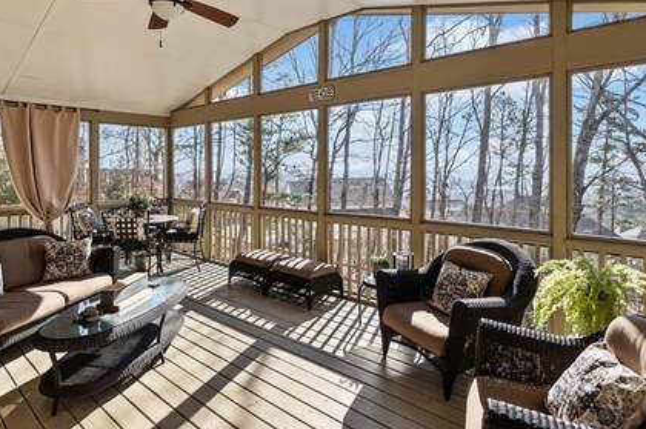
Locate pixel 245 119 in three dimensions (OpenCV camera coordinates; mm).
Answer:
(-1173, -1483, 6884)

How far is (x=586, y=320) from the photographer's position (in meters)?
2.38

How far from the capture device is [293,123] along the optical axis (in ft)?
20.2

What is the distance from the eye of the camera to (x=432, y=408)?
272cm

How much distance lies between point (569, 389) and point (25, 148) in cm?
764

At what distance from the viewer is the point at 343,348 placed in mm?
3735

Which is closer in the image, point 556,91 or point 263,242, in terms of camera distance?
point 556,91

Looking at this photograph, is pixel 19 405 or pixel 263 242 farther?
pixel 263 242

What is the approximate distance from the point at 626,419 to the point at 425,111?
3606 millimetres

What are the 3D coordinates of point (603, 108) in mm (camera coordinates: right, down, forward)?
(2295, -865, 3311)

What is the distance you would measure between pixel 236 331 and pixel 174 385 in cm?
105

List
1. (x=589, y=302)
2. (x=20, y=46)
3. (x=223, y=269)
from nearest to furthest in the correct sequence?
(x=589, y=302)
(x=20, y=46)
(x=223, y=269)

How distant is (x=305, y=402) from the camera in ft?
9.46

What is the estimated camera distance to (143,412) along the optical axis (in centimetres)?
286

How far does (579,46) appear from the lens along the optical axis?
3.38 metres

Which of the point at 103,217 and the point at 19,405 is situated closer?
the point at 19,405

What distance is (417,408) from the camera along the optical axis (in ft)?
8.95

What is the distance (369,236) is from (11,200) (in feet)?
18.2

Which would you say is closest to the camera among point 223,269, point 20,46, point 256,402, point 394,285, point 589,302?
point 589,302

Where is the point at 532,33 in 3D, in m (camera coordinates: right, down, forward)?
(1.89, -1.63, 3.71)

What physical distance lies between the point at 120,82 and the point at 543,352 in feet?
22.7

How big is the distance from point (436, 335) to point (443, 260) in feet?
2.70

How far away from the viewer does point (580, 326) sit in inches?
94.8
